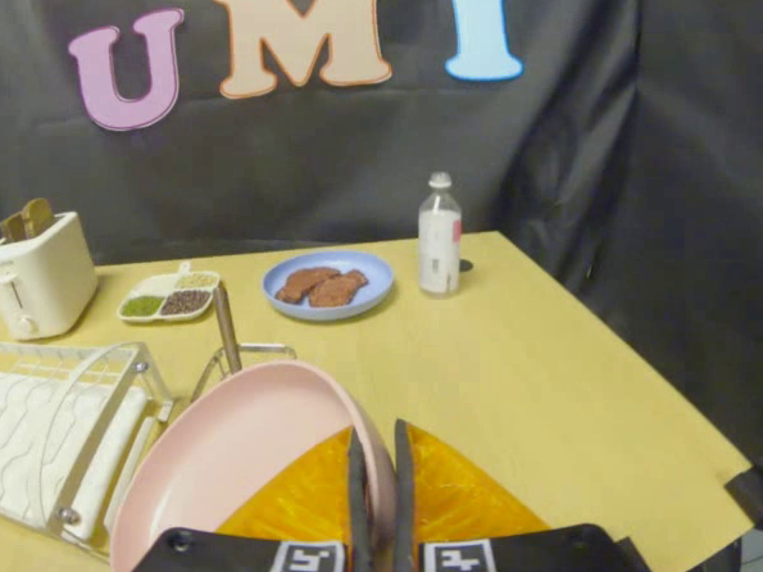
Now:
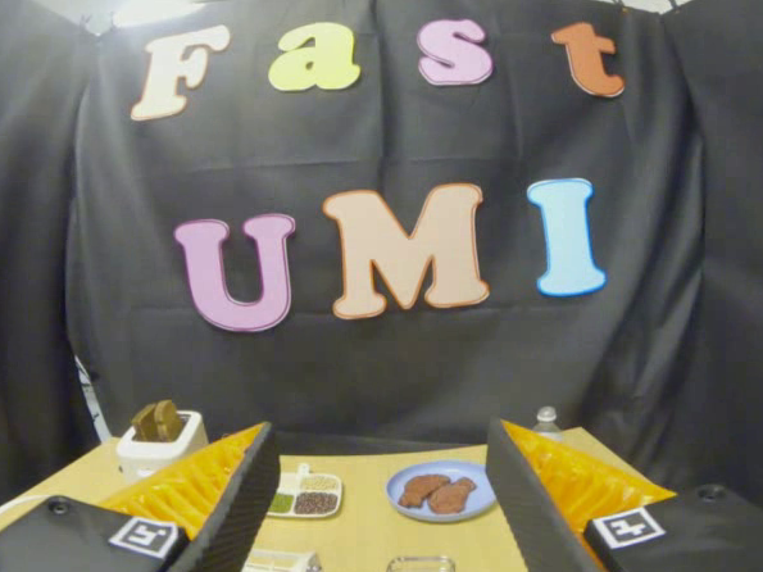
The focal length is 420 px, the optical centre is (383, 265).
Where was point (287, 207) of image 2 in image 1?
[178, 2]
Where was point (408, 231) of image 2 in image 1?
[302, 11]
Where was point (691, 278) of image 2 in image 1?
[623, 91]
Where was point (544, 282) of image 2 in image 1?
[453, 65]
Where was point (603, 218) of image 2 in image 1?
[522, 15]
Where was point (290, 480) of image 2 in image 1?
[166, 280]
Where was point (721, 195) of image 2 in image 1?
[661, 15]
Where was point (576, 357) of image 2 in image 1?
[489, 146]
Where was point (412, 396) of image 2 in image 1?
[306, 188]
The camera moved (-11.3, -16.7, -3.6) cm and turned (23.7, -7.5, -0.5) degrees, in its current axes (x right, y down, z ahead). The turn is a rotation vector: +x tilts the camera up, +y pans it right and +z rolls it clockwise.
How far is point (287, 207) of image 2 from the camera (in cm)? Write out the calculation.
Same point in image 1: (178, 2)
Lens distortion: too large to triangulate
Depth ≈ 94.5 cm
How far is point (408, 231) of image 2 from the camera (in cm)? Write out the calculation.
Same point in image 1: (302, 11)
Lens distortion: too large to triangulate
Depth ≈ 94.3 cm
